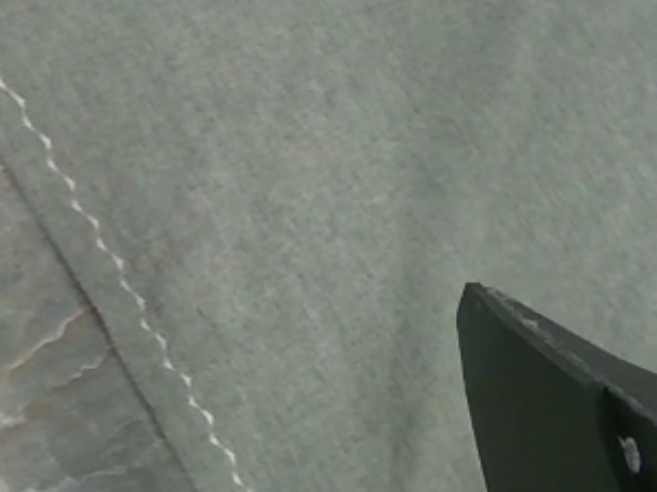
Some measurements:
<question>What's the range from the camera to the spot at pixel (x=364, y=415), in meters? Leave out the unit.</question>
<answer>0.453</answer>
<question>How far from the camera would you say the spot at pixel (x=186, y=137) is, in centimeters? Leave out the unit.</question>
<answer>43.3</answer>
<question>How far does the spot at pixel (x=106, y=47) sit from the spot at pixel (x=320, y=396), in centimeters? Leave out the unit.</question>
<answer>20.6</answer>
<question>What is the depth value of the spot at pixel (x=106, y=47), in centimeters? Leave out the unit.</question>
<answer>42.2</answer>
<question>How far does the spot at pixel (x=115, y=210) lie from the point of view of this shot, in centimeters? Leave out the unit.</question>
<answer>41.3</answer>
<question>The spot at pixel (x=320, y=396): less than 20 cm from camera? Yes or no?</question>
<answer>no</answer>
